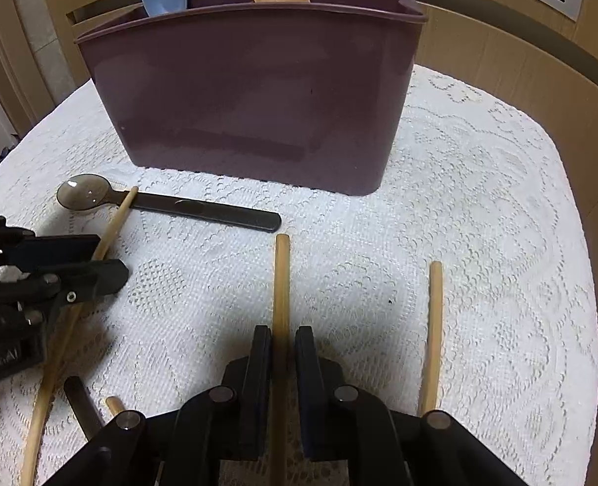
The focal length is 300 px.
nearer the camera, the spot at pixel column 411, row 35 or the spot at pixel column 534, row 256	The spot at pixel column 411, row 35
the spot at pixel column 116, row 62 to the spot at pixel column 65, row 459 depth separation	3.8 cm
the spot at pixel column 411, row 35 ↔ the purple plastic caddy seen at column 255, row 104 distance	7.9 cm
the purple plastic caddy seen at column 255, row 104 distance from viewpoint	13.5 cm
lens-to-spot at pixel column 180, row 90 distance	13.4 cm
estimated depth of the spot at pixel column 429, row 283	14.0 cm
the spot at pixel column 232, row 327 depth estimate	12.9 cm
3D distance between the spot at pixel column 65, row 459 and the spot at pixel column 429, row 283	20.2 cm
